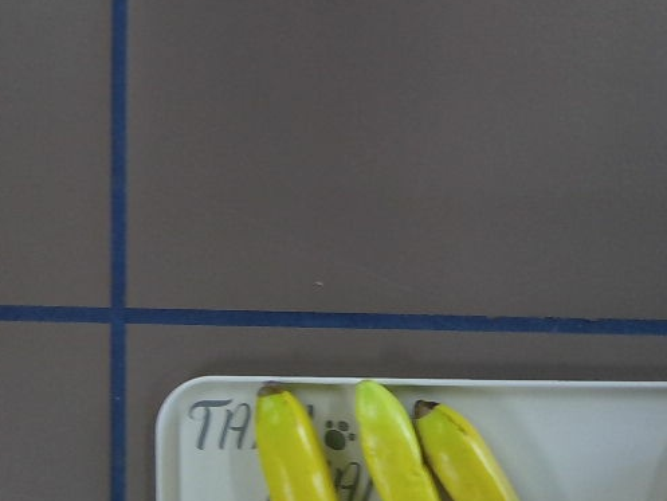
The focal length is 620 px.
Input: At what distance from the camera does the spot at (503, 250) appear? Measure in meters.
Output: about 0.398 meters
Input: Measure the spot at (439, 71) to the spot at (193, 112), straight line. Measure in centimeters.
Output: about 15.9 centimeters
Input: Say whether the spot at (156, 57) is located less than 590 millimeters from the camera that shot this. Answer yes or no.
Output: yes
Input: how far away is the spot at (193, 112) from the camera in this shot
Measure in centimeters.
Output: about 39.7 centimeters
